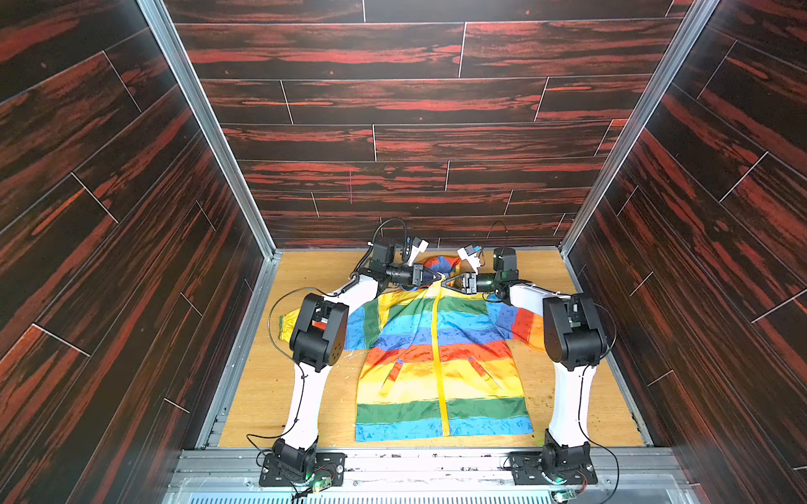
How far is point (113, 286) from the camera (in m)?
0.591
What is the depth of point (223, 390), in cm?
92.2
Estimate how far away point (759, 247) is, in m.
0.573
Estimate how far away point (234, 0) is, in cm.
67.4
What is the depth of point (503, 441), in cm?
79.8
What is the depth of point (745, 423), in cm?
60.6
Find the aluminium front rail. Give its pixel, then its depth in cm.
(196, 476), 74.4 cm
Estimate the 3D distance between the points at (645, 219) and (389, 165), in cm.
73.9
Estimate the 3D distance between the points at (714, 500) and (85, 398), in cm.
127.8
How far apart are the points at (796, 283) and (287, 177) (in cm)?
119.4
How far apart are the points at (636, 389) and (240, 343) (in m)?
1.224
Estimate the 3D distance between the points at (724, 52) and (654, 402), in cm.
82.0
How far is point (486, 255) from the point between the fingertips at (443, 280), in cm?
14.5
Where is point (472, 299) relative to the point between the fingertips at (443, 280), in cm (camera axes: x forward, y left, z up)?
10.3, -11.1, -6.3
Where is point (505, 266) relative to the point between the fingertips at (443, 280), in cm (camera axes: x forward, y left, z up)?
-7.2, -16.1, 3.7
